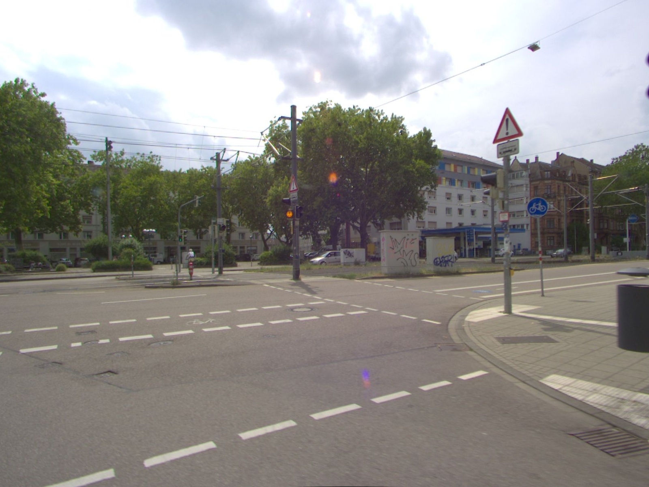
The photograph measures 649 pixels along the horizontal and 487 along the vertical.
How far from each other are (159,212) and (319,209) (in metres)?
28.6

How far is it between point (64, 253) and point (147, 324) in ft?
280

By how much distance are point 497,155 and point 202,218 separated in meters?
76.3

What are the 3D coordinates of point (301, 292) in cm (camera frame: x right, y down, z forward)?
(-78, 161, 1368)

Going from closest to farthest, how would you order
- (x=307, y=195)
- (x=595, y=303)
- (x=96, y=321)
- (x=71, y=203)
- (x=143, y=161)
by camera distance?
(x=96, y=321), (x=595, y=303), (x=307, y=195), (x=71, y=203), (x=143, y=161)

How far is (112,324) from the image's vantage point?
8377mm

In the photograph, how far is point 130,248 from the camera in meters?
38.7

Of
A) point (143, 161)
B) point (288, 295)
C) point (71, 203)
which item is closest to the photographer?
point (288, 295)

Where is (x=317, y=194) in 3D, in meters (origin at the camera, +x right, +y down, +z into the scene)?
(-0.81, -5.83, 49.67)

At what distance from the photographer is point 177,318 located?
29.5ft

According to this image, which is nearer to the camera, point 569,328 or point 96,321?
point 569,328

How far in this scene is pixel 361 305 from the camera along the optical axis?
35.2 ft

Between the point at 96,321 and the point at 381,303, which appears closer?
the point at 96,321

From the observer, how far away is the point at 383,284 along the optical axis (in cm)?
1591

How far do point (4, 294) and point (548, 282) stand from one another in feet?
69.1

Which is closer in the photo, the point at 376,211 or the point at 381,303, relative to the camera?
the point at 381,303

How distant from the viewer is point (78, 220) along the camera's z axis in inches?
2703

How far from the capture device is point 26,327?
26.6 feet

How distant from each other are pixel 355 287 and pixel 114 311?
316 inches

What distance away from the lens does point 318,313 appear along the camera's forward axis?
31.2 feet

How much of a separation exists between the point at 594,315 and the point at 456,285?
23.9 feet

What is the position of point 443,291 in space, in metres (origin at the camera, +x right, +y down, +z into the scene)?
(4.20, 1.62, 13.79)

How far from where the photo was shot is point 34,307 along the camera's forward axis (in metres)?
10.9
